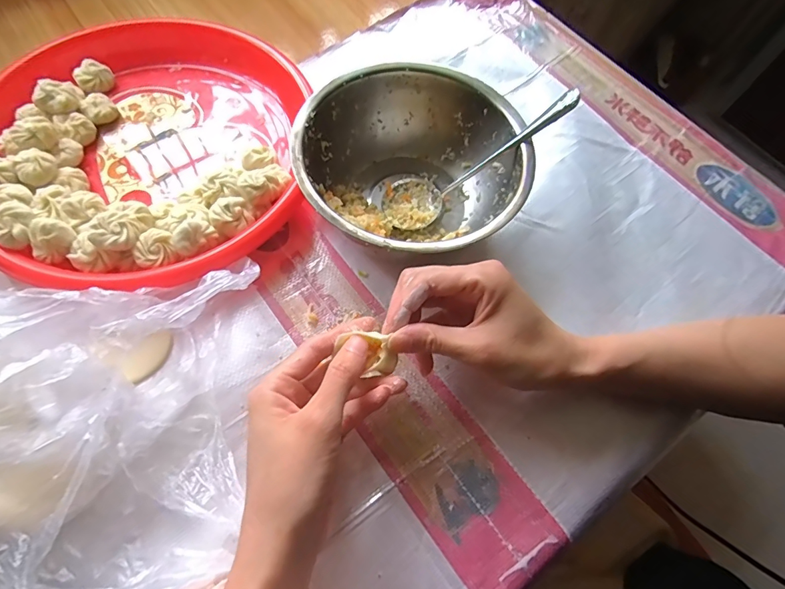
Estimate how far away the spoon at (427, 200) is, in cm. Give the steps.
Edges: (370, 202), (580, 99)
Physical size across the view ≈ 20.0 cm
Size in pixels = sqrt((580 - 370)^2 + (202 - 99)^2) = 234 px
Focal length ≈ 420 px
Distance = focal length * physical size / size in pixels = 420 * 20.0 / 234 = 35.9 cm
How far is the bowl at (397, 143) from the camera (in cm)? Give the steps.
Edges: (290, 156), (536, 156)
Physical size across the view ≈ 20.9 cm
Size in pixels = 536 - 290 = 246 px
Distance = focal length * physical size / size in pixels = 420 * 20.9 / 246 = 35.7 cm
